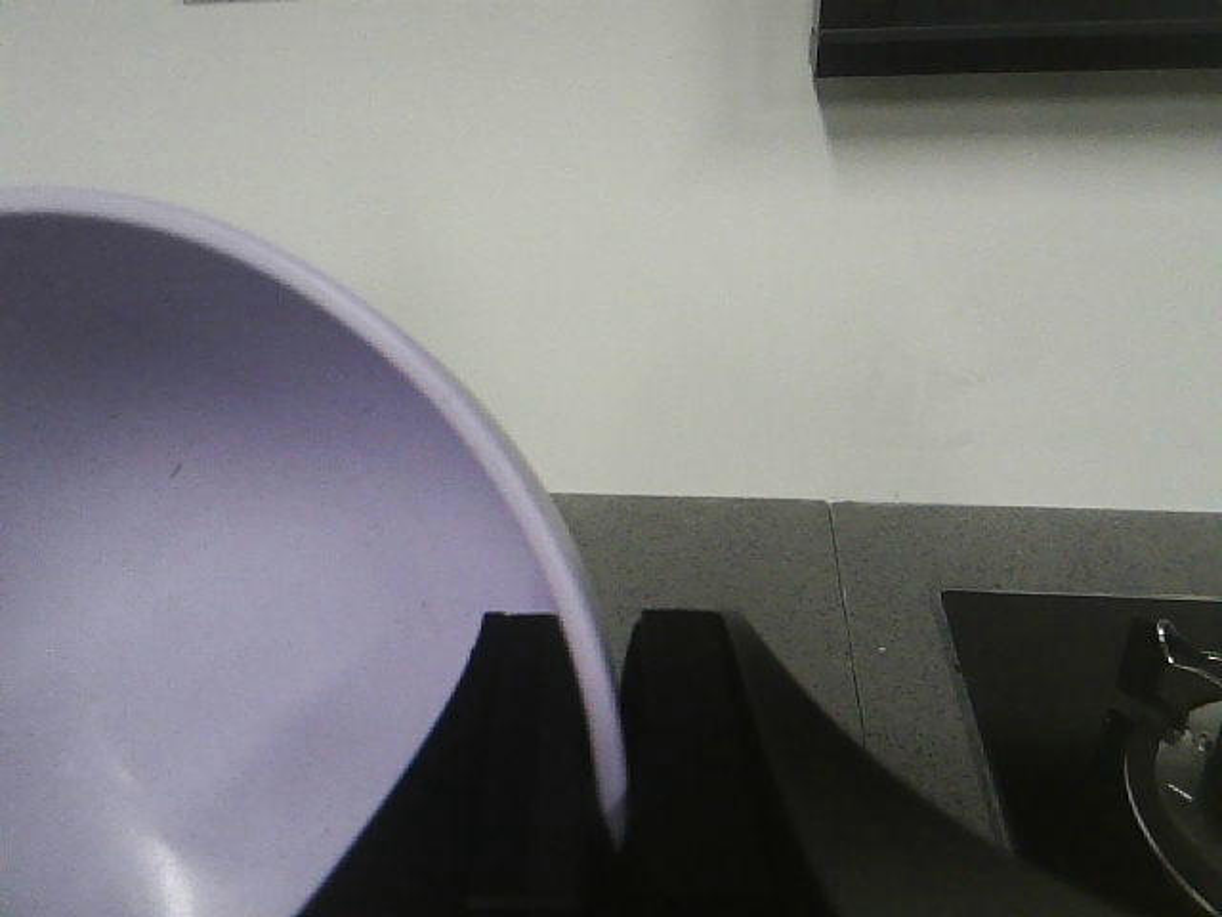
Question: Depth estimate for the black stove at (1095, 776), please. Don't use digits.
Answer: Forty-seven centimetres

